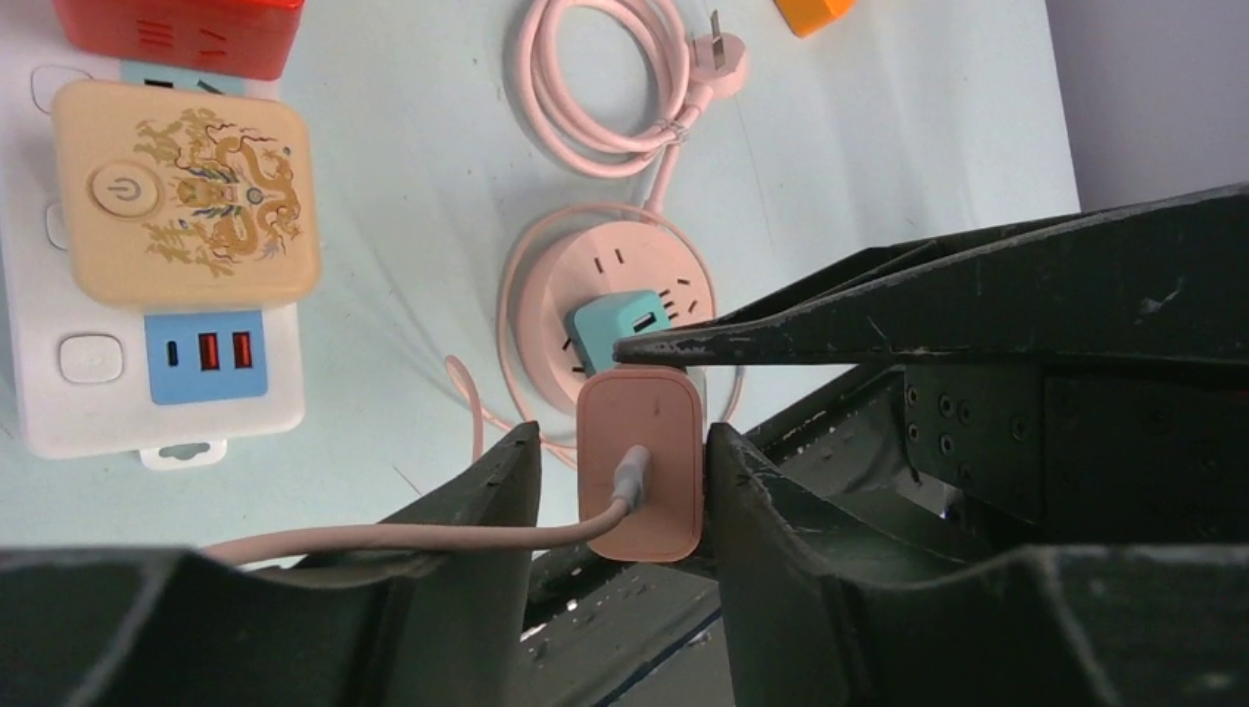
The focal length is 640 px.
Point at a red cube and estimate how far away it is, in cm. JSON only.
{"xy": [205, 36], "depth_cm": 19.0}
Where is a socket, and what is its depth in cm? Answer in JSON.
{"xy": [622, 257], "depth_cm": 30.8}
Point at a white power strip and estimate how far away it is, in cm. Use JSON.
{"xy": [80, 342], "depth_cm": 19.6}
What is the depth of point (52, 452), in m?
0.195
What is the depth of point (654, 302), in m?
0.264
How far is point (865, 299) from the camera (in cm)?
11.7
